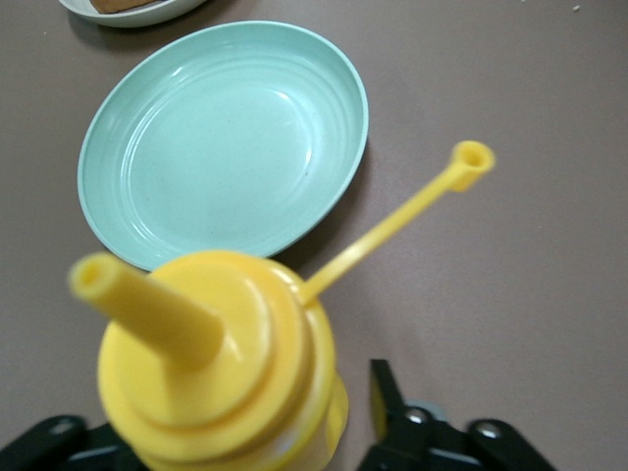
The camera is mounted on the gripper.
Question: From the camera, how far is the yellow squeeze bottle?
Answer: roughly 0.078 m

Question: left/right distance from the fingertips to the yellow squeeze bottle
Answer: left by 0.010 m

